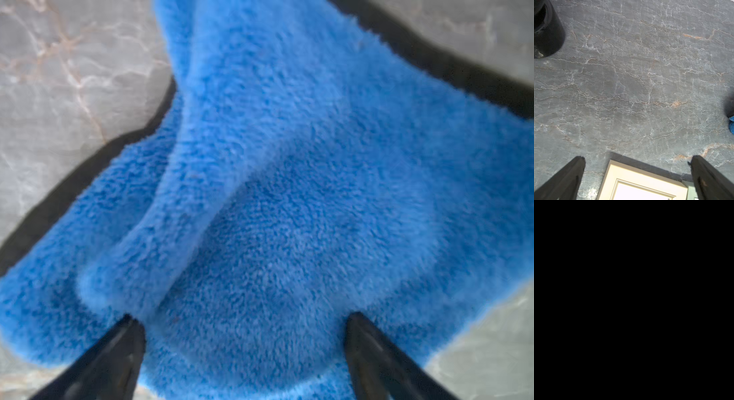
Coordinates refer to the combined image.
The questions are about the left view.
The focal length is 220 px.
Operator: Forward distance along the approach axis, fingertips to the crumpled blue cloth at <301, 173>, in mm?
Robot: 18 mm
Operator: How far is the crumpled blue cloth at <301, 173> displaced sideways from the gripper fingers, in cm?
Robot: 1.8 cm right
